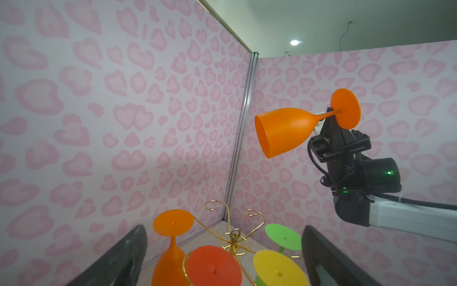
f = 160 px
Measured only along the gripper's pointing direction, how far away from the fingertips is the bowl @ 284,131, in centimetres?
About 20.1 centimetres, forward only.
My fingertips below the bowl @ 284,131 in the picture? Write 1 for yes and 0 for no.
1.
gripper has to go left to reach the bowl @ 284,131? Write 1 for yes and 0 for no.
0
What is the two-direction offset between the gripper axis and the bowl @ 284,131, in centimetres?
Shift 11.5 centimetres to the right and 2.3 centimetres down.
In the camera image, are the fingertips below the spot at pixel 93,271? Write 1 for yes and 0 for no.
0.
